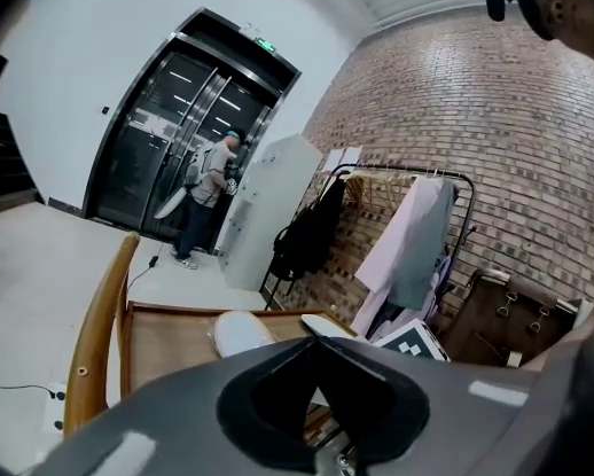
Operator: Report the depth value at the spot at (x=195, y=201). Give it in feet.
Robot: 5.7 ft
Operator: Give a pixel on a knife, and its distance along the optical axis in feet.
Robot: Knife not found
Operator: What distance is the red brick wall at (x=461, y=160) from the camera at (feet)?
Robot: 2.6 ft
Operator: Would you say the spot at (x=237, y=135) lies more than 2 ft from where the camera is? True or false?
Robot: True
